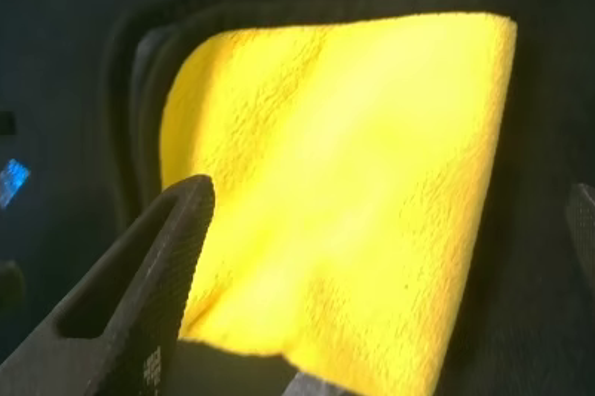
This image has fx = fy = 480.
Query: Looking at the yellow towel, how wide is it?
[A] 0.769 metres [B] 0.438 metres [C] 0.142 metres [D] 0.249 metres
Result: C
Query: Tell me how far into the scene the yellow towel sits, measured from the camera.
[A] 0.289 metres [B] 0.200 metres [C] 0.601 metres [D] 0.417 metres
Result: B
